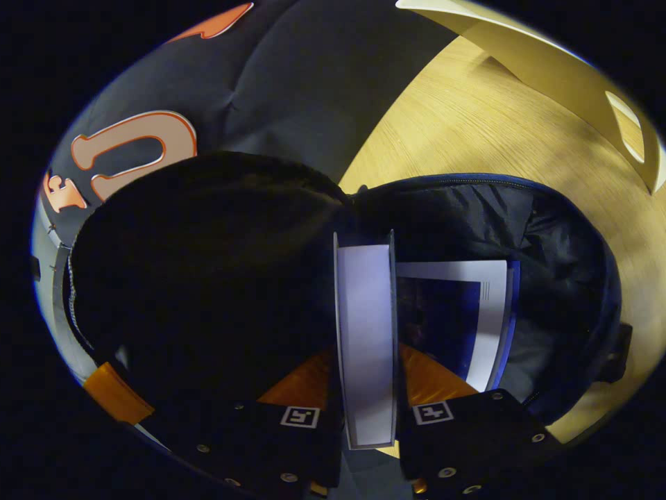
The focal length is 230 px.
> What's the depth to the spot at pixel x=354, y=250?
0.120 metres
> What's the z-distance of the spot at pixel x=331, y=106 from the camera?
0.355 metres
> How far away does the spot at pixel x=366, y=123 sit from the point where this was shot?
0.420 metres
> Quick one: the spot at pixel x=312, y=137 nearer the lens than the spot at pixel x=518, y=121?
no
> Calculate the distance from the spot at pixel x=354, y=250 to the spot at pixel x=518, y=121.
0.244 metres
